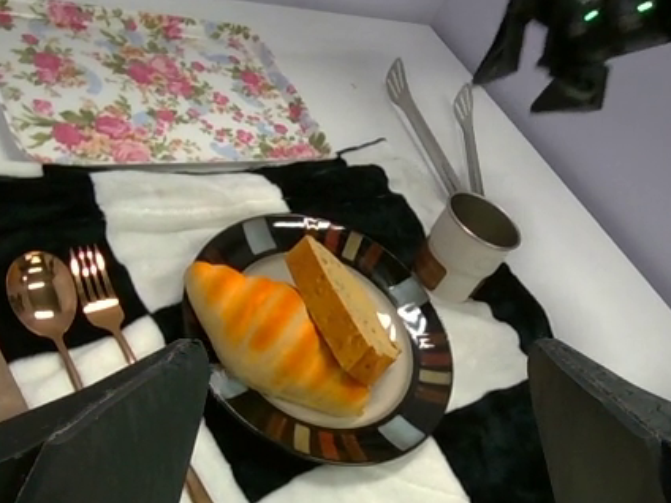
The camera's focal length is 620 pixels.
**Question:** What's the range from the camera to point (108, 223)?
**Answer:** 46.4 cm.

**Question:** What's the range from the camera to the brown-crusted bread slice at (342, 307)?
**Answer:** 42.0 cm.

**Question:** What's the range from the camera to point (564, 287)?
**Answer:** 70.2 cm.

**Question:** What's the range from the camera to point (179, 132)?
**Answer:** 58.4 cm.

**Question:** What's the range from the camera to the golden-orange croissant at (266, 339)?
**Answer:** 40.4 cm.

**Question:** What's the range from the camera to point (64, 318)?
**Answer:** 40.0 cm.

